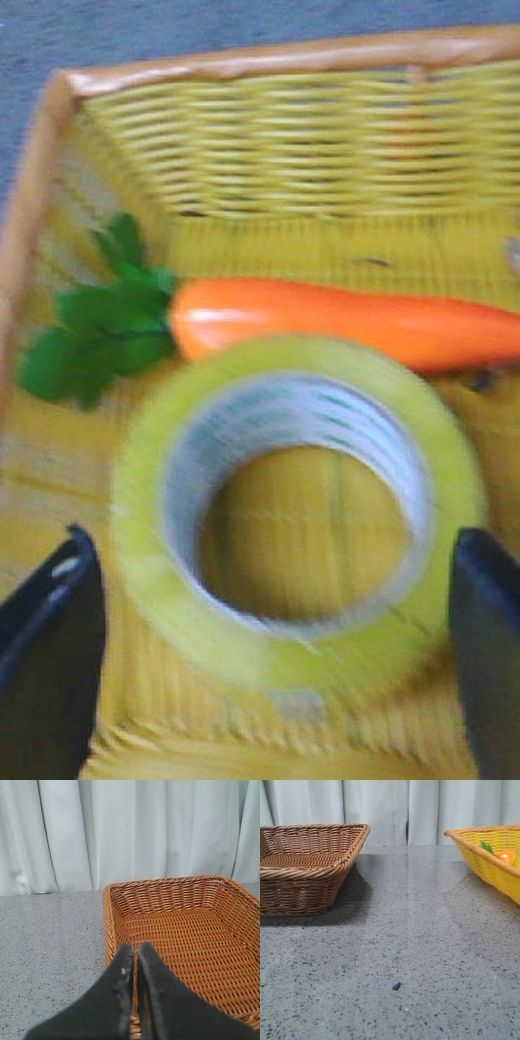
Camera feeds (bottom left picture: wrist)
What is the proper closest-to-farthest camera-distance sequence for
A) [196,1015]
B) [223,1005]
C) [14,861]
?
[196,1015]
[223,1005]
[14,861]

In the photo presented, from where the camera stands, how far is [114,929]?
0.35 metres

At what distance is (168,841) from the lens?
2.049ft

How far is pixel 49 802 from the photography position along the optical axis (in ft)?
1.76

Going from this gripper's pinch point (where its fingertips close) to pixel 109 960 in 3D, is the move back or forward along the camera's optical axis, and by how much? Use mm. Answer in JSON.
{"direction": "forward", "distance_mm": 168}

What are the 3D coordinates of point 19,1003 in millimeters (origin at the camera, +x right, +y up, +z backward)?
(-134, -112, -332)

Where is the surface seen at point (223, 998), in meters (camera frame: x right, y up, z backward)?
(0.107, -0.101, -0.310)

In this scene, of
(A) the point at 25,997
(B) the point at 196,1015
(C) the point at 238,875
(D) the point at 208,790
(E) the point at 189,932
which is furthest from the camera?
(C) the point at 238,875

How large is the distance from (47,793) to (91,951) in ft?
1.09

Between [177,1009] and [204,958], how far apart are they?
12.94 inches

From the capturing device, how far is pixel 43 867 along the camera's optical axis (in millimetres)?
595

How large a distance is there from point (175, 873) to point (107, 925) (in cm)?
35.0

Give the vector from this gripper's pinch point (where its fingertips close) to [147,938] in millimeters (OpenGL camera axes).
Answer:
(27, -17, -308)

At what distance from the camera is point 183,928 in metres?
0.45

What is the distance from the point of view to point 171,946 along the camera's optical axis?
407 mm

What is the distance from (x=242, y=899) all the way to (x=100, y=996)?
1.358 ft

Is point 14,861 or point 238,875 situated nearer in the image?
point 14,861

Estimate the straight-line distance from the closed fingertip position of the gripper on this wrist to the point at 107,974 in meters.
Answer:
0.04

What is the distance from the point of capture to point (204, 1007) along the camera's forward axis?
6.6 centimetres

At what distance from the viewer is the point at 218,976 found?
344 millimetres

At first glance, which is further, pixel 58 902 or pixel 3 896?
pixel 3 896

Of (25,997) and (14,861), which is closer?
(25,997)

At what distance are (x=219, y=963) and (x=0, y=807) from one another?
50.3 centimetres

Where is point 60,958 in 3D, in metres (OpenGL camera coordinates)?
(-0.104, -0.073, -0.406)

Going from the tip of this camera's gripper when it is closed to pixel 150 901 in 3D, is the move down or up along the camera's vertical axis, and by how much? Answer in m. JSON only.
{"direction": "up", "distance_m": 0.043}

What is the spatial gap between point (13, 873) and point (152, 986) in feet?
1.98

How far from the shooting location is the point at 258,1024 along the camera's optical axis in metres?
0.21
